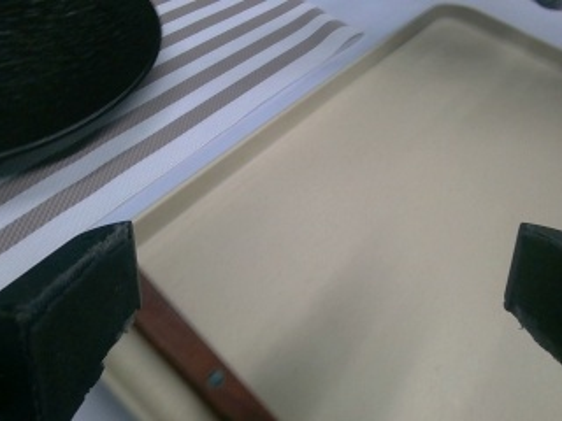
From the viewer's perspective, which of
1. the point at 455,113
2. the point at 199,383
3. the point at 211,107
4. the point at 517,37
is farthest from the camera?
the point at 517,37

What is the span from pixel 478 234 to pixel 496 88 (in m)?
0.144

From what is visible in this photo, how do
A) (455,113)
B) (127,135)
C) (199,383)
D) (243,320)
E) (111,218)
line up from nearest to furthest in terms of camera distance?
(199,383)
(243,320)
(111,218)
(127,135)
(455,113)

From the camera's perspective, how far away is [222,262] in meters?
0.170

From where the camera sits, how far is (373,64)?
10.64 inches

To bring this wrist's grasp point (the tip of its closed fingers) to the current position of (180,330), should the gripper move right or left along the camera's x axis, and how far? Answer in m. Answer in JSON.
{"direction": "left", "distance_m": 0.049}

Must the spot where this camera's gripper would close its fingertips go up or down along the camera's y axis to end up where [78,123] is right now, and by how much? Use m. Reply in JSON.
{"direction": "up", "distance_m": 0.048}

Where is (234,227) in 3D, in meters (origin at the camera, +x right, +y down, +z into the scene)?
(-0.022, 0.008, 0.181)

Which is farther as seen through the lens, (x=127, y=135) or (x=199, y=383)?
(x=127, y=135)

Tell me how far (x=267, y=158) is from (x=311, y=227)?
0.155 ft

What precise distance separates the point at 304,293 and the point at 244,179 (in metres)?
0.067

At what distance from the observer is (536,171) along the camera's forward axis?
0.235 meters

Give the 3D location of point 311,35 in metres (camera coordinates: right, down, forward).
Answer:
(0.024, -0.134, 0.292)

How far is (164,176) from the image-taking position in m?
0.196

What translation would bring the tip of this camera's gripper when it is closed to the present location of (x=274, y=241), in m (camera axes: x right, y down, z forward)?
(-0.014, 0.007, 0.066)

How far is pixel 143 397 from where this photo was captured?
130 millimetres

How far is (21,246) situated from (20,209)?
0.066 ft

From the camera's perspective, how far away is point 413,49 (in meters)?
0.294

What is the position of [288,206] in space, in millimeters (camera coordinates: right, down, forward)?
(4, -2, 192)

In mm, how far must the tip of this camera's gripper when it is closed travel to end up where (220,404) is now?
68

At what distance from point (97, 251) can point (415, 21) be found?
0.315 m

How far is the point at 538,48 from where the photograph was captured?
1.019 feet

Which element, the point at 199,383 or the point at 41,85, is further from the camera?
the point at 41,85

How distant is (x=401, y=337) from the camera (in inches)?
6.33

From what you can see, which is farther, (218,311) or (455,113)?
(455,113)

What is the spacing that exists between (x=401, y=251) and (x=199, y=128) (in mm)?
129

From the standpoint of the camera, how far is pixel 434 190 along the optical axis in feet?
0.698
